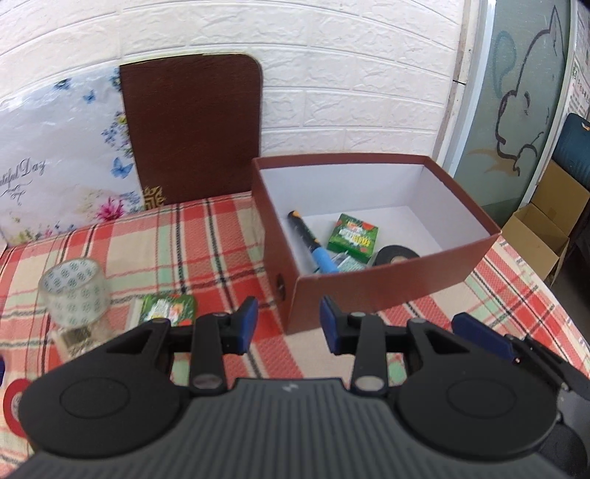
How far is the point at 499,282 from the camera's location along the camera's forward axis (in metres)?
0.347

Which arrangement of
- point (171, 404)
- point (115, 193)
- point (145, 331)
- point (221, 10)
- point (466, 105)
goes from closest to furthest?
1. point (171, 404)
2. point (145, 331)
3. point (221, 10)
4. point (115, 193)
5. point (466, 105)

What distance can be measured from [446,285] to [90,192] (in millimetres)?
559

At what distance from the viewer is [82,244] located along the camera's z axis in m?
0.342

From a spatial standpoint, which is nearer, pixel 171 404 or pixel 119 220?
pixel 171 404

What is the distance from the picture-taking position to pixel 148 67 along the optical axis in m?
0.295

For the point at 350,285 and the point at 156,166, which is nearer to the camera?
the point at 350,285

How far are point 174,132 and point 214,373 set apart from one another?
39.5 cm

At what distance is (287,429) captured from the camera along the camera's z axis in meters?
0.046

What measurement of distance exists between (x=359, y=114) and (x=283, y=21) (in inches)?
9.55

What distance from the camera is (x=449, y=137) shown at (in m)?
0.602

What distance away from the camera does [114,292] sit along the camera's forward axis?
11.57 inches

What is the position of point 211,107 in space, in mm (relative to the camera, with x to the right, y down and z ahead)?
(-115, -196, 370)

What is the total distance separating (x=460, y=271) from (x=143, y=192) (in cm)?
48.9

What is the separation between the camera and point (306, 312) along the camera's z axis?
249 millimetres

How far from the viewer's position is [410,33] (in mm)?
403

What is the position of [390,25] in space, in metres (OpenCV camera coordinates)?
(0.198, -0.409, 0.383)

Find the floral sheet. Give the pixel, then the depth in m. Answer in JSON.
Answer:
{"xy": [55, 184], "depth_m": 0.323}
